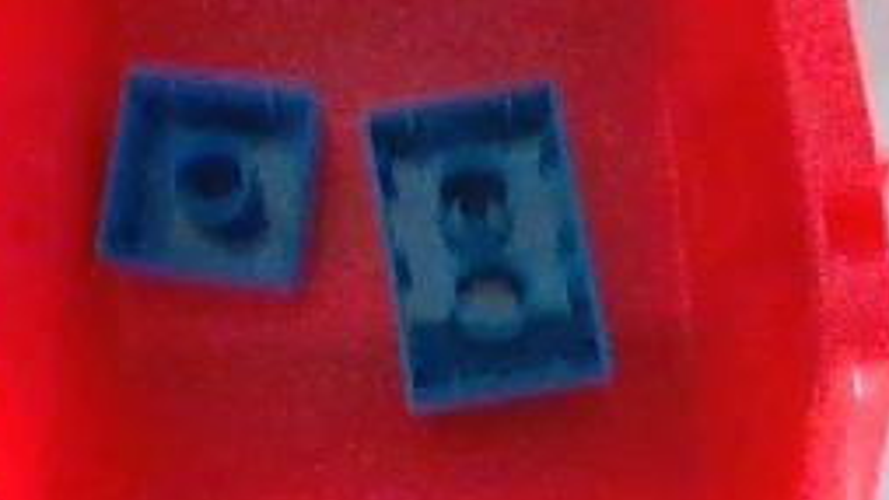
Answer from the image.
[request] Do you think the blue brick at (208, 183) is too wide for the gripper fingers if they open to 5.5 cm?
[reply] no
[request] Should the blue brick at (208, 183) be moved right or left so that it lands in the horizontal middle of the photo?
[reply] right
